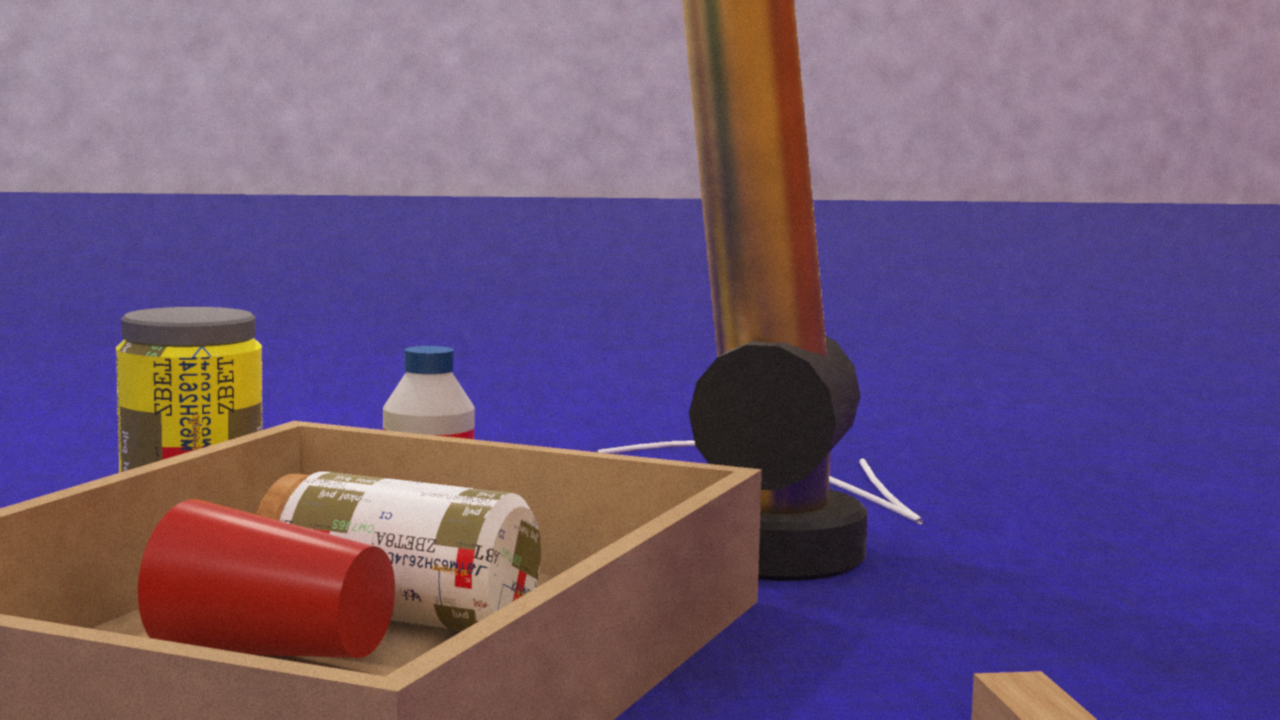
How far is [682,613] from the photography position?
877 mm

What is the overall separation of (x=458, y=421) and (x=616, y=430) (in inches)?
15.71

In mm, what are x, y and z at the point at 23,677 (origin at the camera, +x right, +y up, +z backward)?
(-233, -120, -674)

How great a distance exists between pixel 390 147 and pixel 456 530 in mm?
3566

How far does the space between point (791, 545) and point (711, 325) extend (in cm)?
111.3

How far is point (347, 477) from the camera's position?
36.79 inches

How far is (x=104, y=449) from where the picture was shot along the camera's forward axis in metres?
1.354

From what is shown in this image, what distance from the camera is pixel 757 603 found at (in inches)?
38.87

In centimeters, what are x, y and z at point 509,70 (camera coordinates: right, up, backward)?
(-32.1, 71.1, -438.3)

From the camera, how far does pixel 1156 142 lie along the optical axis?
4718 mm

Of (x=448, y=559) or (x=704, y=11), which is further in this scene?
(x=704, y=11)

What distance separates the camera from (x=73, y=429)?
1.428 meters

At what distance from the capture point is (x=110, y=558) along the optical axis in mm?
917

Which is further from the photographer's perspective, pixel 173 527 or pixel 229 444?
pixel 229 444

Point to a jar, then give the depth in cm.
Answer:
[424, 540], 88.7 cm

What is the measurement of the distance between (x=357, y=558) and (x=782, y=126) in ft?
1.209

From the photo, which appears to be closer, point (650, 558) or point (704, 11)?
point (650, 558)

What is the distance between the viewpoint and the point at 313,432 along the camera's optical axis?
1.071m
